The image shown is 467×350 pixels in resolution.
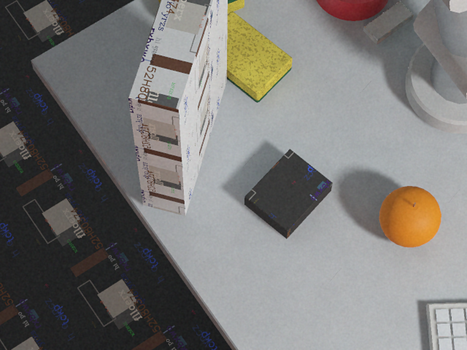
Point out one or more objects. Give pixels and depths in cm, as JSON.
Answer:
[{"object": "sponge", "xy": [253, 59], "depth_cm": 184.2}, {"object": "box", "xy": [178, 98], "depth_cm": 149.5}]

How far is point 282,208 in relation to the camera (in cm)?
176.0

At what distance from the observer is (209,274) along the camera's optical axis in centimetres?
175.5

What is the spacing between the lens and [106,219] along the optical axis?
252.1 cm

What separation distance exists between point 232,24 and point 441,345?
0.518m

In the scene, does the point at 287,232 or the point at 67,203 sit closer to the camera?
the point at 287,232

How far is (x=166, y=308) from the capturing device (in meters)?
2.456

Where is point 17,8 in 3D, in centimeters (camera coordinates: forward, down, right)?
(269.2, -32.8, -42.4)

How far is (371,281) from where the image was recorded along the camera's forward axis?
1.753 metres

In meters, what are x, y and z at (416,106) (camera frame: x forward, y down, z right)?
(1.829, -0.091, 0.245)

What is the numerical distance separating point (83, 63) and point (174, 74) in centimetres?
39.3

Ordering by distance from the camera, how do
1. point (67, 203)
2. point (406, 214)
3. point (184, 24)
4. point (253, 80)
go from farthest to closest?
point (67, 203), point (253, 80), point (406, 214), point (184, 24)

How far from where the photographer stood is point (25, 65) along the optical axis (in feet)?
8.671

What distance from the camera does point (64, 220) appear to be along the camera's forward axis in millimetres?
2519

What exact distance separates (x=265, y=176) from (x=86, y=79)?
0.946ft

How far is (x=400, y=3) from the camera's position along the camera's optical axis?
1.896 metres

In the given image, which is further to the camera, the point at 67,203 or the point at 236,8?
the point at 67,203

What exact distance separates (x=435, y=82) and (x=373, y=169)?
14.1 cm
